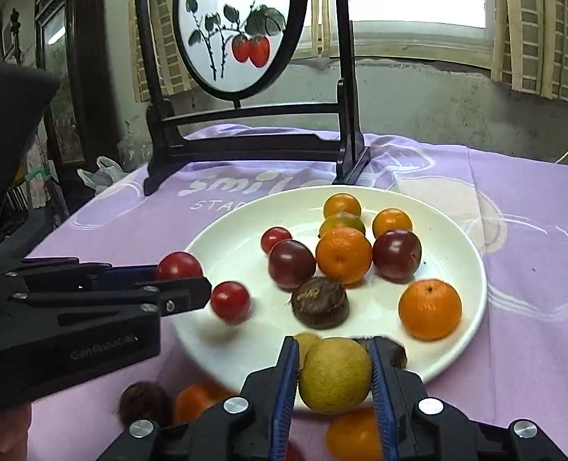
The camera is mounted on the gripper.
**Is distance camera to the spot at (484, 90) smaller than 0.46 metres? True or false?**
false

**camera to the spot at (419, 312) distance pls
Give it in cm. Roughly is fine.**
The camera is 19 centimetres from the spot at (419, 312).

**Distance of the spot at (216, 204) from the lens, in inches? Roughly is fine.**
Around 16 inches.

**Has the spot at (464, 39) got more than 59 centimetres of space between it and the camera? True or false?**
true

